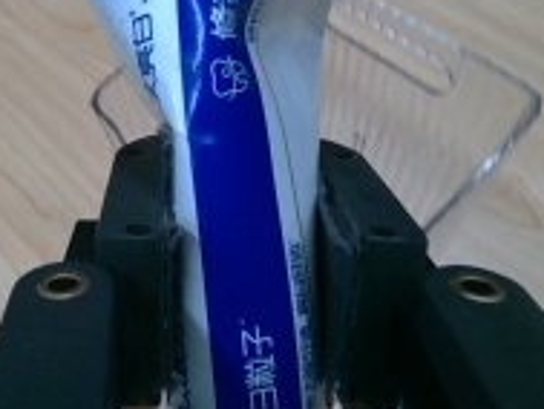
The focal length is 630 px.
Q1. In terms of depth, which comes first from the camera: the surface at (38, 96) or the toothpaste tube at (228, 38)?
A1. the toothpaste tube at (228, 38)

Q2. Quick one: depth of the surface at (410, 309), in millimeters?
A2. 79 mm

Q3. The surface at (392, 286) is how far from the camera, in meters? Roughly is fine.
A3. 0.08 m

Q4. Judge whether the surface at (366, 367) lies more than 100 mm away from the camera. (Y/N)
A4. N

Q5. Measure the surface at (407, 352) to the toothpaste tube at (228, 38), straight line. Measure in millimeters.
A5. 43 mm

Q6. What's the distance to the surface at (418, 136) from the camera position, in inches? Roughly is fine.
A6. 10 in

